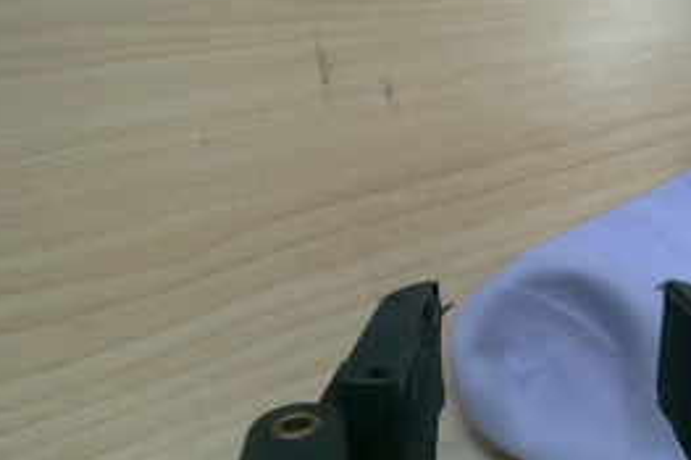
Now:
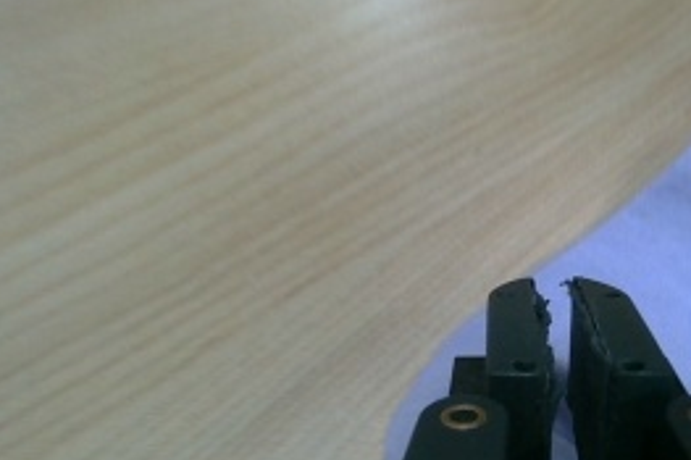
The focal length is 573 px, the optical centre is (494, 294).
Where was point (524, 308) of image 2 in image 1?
on the gripper
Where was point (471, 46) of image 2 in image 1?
out of view
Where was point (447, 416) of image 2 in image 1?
on the gripper
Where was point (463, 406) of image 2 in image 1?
on the gripper
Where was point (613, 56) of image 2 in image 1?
out of view
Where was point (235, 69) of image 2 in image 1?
out of view
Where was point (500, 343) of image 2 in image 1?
on the gripper
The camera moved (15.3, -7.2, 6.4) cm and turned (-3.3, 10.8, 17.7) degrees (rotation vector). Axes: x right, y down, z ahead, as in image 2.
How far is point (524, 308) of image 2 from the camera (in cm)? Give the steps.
Same point in image 1: it moves with the camera, so can't triangulate
Estimated depth ~ 9.7 cm
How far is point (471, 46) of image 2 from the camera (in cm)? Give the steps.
Same point in image 1: out of view, so can't triangulate
Estimated depth ~ 18.4 cm
